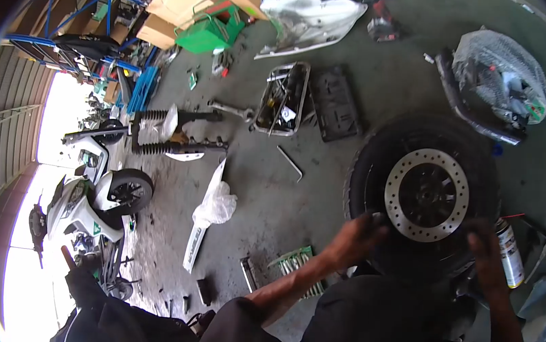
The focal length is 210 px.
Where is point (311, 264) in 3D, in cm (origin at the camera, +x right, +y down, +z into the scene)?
(6.4, 15.5, 31.9)

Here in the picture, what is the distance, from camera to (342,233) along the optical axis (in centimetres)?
33.7

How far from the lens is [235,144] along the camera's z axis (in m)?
0.930

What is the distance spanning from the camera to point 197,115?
3.240 ft

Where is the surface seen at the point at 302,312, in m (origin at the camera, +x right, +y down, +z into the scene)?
(0.054, 0.275, 0.336)

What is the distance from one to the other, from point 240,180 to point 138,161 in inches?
63.53

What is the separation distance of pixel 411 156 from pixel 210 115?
887 mm

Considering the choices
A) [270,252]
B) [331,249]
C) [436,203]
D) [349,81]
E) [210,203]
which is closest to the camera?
[331,249]

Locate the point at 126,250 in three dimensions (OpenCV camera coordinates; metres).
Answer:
(-1.750, 0.885, 1.877)

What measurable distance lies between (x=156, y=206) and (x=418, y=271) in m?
1.615

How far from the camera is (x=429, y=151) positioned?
39.2cm

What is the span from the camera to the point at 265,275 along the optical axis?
0.731 metres

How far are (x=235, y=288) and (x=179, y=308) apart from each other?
0.677 metres

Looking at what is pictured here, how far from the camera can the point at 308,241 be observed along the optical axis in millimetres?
650

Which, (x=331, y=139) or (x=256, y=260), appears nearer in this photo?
(x=331, y=139)

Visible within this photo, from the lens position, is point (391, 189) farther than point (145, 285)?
No

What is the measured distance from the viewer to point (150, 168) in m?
1.575

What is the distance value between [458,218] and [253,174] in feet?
2.371

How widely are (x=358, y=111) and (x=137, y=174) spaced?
1.388 m

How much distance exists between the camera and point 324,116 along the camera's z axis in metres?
0.669

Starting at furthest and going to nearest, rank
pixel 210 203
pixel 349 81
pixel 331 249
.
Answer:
pixel 210 203
pixel 349 81
pixel 331 249

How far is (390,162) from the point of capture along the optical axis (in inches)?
18.44

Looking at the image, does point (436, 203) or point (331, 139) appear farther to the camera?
point (331, 139)
